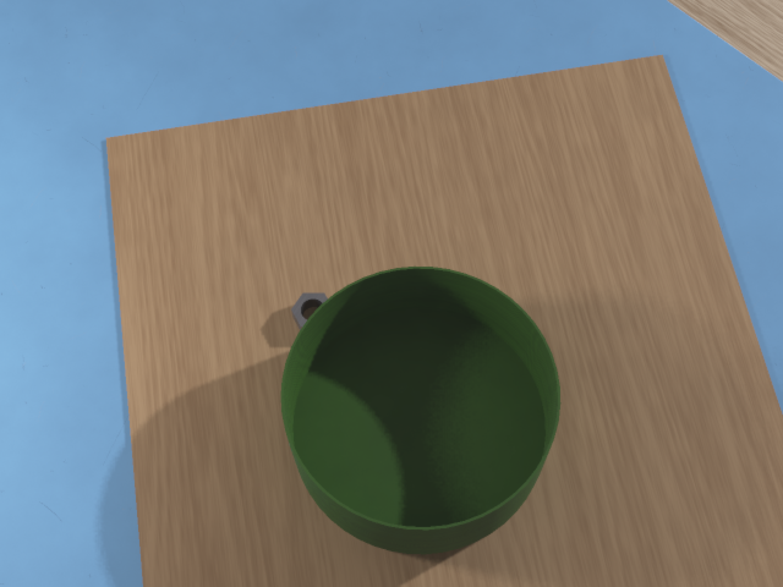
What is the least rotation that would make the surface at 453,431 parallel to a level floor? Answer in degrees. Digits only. 0
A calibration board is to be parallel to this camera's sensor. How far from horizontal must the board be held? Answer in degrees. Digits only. 25
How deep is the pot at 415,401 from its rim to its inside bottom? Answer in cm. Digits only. 6.1
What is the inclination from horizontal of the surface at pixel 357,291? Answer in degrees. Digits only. 90
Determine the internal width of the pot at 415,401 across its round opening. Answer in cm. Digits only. 16.8
